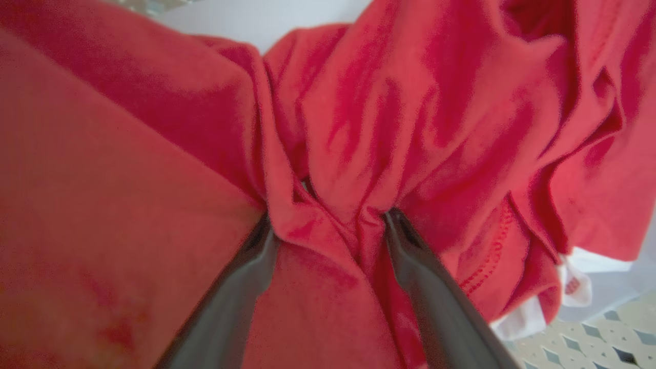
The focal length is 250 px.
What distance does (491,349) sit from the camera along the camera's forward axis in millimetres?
51

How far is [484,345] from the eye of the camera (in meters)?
0.052
